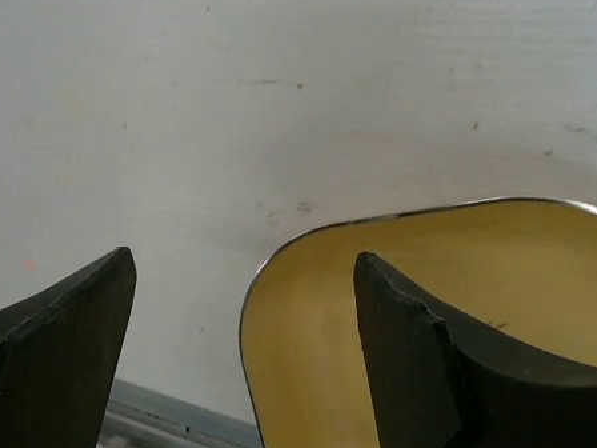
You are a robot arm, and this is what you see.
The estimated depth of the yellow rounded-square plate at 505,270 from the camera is 18.3 cm.
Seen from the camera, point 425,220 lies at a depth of 19.0 cm.
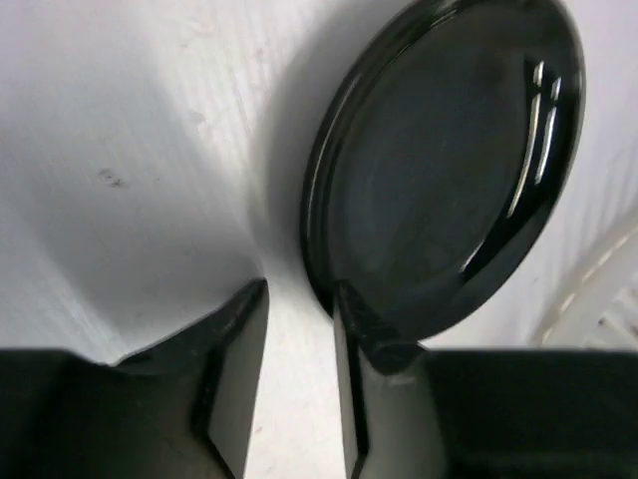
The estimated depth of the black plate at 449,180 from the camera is 16.4 cm.
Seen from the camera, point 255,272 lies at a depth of 14.4 cm.
